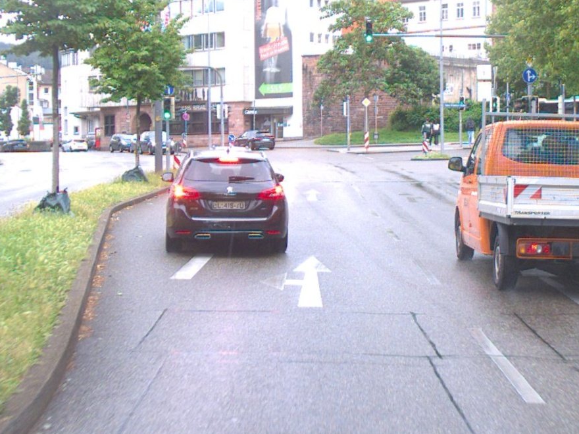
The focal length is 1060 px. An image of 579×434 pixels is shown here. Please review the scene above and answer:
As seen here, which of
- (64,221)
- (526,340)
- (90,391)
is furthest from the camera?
(64,221)

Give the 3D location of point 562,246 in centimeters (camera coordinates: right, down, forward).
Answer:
(281, 29, 1079)

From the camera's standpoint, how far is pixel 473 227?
1461 centimetres

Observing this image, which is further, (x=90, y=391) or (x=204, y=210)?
(x=204, y=210)

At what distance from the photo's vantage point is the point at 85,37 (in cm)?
1854

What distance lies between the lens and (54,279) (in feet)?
35.3

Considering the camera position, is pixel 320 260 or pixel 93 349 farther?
pixel 320 260

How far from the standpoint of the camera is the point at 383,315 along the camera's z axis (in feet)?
33.1

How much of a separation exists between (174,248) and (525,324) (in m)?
6.28

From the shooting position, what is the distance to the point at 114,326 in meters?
9.45

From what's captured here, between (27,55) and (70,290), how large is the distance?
9.41 m

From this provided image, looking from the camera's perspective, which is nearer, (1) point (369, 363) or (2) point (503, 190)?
(1) point (369, 363)

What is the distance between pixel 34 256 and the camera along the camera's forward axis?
11448 millimetres

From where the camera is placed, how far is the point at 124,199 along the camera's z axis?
88.7 ft

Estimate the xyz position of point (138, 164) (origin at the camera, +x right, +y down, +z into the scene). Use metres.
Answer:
(-4.81, -1.60, 34.33)

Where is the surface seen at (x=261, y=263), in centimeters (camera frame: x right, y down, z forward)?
(-37, 60, 1451)

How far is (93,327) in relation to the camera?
9.44 m

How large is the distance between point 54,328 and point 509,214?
4.97m

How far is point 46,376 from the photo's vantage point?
6838 mm

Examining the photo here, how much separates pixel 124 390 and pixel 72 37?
12579 millimetres

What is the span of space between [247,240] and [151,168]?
2471 cm

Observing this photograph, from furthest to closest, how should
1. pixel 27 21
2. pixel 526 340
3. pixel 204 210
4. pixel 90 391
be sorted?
pixel 27 21 → pixel 204 210 → pixel 526 340 → pixel 90 391

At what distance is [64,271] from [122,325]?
1750 millimetres
